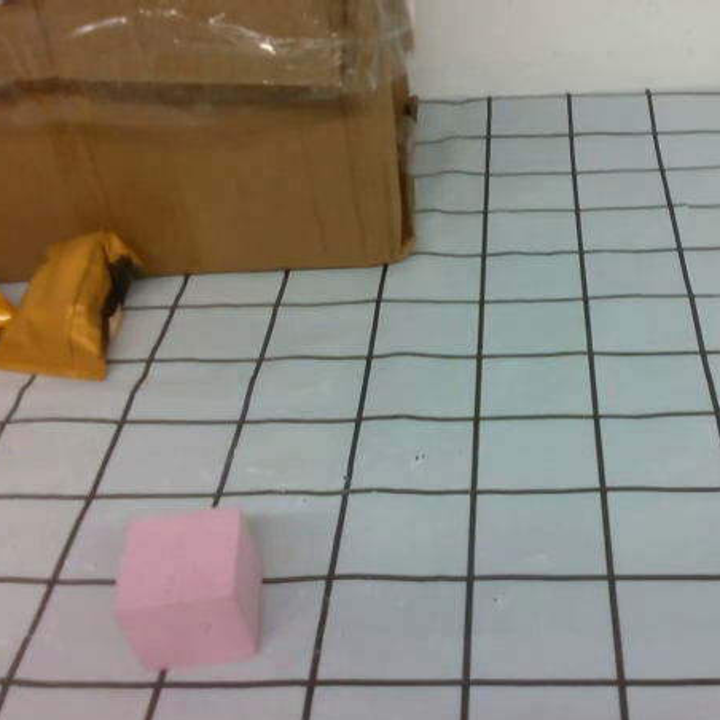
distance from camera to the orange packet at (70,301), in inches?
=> About 16.4 inches from the camera.
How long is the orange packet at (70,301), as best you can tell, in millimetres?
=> Estimated 65 millimetres.
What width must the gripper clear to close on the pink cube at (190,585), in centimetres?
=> Probably around 5.2 centimetres.
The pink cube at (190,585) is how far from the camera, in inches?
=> Approximately 12.3 inches.
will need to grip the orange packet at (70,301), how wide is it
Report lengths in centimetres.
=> My estimate is 4.2 centimetres.
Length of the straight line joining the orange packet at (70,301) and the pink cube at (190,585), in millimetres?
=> About 169 millimetres.
